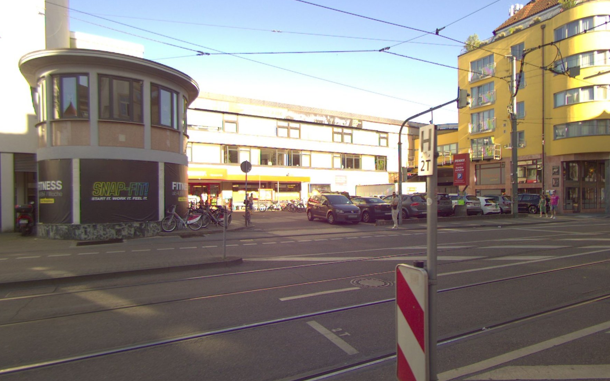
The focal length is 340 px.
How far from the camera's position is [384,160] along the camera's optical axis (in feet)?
144

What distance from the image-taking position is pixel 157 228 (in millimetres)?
13919

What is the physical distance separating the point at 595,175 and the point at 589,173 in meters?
0.87

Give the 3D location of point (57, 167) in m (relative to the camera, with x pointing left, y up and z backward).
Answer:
(9.22, 0.83, -12.85)

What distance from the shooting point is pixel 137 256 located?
8660mm

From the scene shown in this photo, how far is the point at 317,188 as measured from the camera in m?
38.5

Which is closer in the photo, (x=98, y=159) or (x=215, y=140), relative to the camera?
(x=98, y=159)

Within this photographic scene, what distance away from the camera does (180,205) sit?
15.4 metres

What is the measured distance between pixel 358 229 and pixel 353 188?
26.3m

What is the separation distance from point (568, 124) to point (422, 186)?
116ft

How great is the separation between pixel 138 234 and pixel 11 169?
7.62 metres

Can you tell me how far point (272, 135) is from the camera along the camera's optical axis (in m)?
35.7

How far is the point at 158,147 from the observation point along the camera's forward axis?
14.1 metres

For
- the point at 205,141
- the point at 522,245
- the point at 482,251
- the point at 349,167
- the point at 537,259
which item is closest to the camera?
the point at 537,259

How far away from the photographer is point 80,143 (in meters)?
12.7

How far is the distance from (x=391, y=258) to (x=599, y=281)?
3.85 m

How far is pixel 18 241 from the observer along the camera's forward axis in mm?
11597

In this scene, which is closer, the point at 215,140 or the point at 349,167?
the point at 215,140

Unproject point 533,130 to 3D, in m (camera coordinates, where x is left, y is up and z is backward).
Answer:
(-21.32, 5.37, -31.52)

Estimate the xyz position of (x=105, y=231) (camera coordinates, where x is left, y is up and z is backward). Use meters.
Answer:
(7.48, -1.50, -12.85)

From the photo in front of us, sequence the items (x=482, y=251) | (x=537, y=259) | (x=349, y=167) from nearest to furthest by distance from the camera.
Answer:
(x=537, y=259)
(x=482, y=251)
(x=349, y=167)

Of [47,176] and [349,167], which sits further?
[349,167]

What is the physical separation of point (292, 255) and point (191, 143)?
26233 mm
